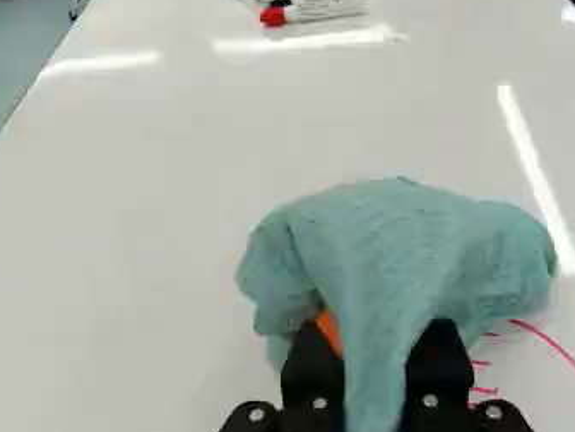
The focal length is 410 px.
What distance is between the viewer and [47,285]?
1.015 ft

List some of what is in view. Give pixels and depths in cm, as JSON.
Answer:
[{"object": "bunched teal-green cloth towel", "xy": [401, 263], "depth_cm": 14.5}, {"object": "white glossy counter", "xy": [151, 259], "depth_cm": 30.4}]

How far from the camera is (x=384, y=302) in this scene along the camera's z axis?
13.5cm

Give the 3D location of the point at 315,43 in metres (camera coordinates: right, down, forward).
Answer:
(0.033, -0.186, 0.457)

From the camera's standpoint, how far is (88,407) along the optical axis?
0.798 ft

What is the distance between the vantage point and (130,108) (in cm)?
43.6

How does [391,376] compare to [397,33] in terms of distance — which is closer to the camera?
[391,376]

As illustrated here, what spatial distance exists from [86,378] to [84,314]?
0.04m

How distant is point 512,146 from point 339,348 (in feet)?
0.84

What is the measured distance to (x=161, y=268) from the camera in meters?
0.30

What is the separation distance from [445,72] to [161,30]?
13.60 inches

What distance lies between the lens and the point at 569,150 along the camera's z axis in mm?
289

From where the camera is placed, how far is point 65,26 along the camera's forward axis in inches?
102.01

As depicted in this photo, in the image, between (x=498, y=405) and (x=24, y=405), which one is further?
(x=24, y=405)

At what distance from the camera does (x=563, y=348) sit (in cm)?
19.8

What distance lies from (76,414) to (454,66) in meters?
0.40

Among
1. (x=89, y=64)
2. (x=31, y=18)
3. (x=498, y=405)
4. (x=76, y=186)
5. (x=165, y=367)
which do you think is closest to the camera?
(x=498, y=405)

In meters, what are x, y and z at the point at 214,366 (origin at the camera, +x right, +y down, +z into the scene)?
(-0.040, 0.086, 0.242)
